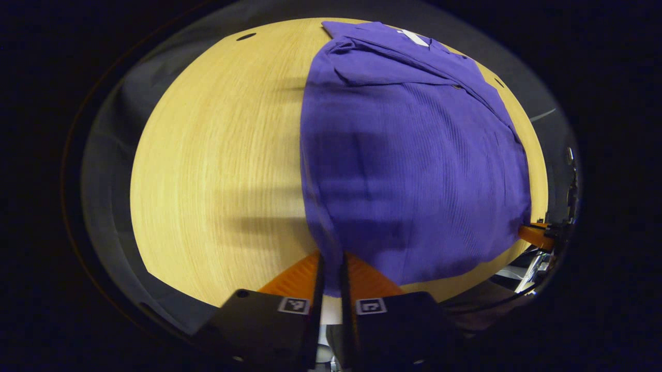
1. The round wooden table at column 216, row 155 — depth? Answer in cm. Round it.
approx. 14 centimetres
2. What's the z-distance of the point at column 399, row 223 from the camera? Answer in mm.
approx. 138 millimetres
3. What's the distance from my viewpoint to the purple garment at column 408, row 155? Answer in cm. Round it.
approx. 14 centimetres
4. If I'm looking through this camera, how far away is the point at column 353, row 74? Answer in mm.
approx. 145 millimetres
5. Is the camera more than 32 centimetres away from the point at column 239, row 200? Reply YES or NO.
NO
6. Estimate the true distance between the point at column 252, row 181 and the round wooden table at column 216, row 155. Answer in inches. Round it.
approx. 2 inches
